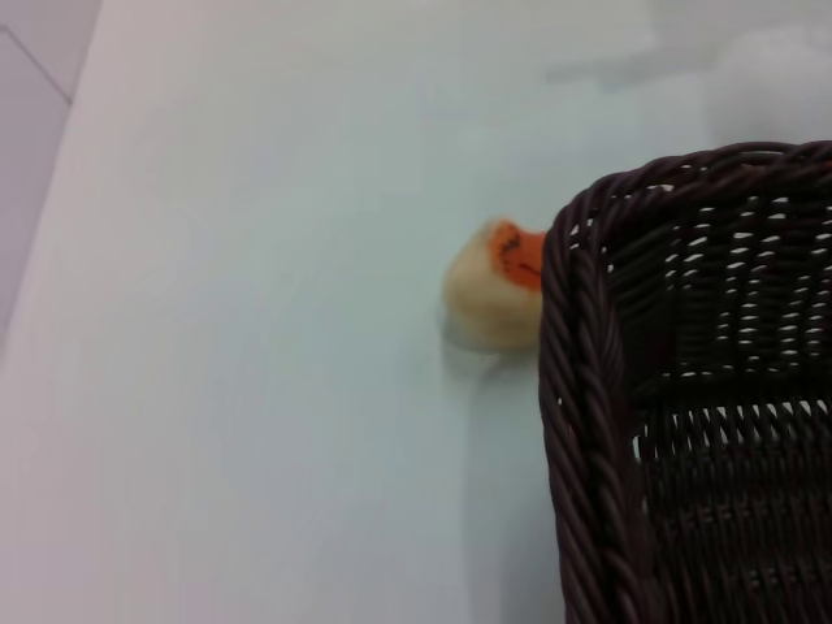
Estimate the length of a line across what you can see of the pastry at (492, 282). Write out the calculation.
Physical span ≈ 6.8 cm
Opposite edges: (489, 353), (495, 220)
Span in pixels = √((495 − 489)² + (353 − 220)²) = 133 px
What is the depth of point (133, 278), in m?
0.471
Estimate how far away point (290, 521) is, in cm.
37.0
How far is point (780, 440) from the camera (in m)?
0.329
